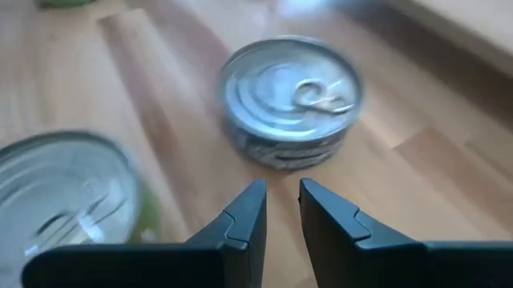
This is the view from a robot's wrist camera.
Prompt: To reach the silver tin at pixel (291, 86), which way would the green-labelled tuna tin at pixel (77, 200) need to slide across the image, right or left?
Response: right

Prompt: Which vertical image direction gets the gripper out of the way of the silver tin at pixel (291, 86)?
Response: down

